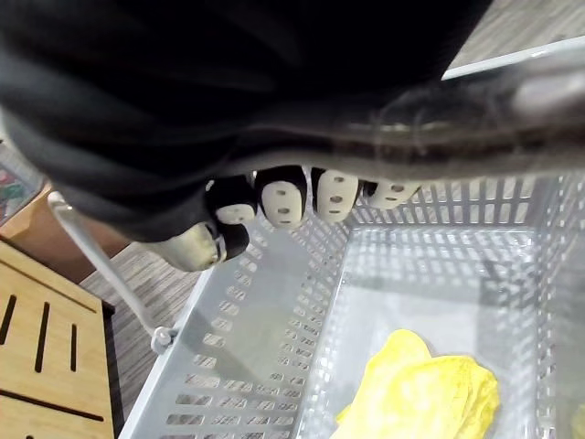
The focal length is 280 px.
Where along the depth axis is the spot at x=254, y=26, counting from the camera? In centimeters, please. about 4.7 cm
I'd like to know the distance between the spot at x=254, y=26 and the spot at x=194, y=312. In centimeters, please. about 18.7 cm
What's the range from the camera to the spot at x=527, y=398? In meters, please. about 0.222 m
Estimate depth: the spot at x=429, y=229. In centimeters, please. about 33.7 cm
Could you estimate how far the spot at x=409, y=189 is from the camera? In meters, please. about 0.090 m
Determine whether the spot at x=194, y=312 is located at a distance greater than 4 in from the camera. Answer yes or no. yes
